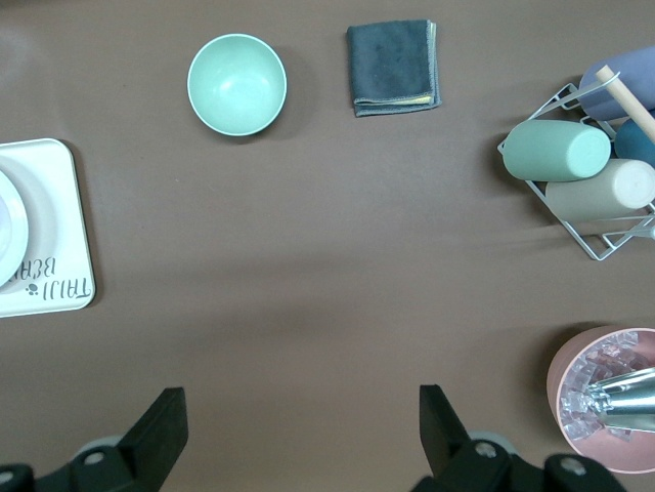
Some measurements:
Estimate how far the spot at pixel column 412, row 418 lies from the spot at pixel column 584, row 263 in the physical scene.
That's roughly 35.1 cm.
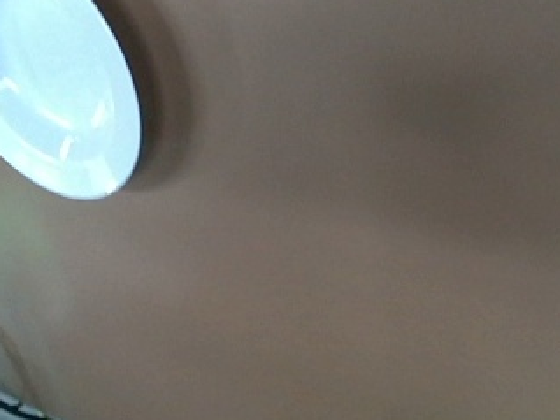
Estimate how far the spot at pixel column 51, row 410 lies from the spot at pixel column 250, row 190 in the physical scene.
That's roughly 61.9 cm.
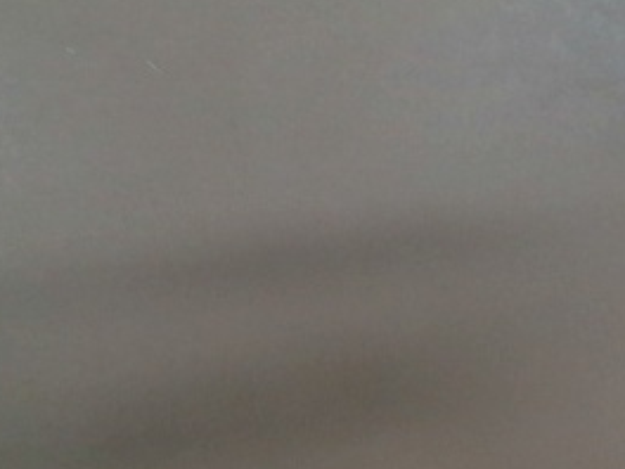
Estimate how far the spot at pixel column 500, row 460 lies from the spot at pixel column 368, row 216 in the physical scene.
That's roughly 18.5 cm.
